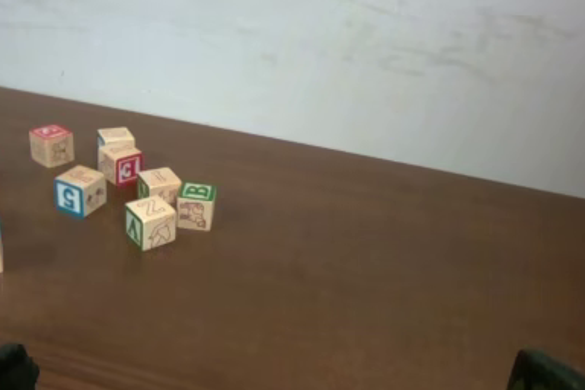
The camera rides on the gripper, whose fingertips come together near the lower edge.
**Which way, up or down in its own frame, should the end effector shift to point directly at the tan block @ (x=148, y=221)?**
Move the gripper down.

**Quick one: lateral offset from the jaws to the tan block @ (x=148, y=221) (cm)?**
Best guess: 9.5 centimetres to the left.

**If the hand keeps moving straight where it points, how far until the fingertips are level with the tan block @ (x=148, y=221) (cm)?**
26.9 centimetres along the approach axis.

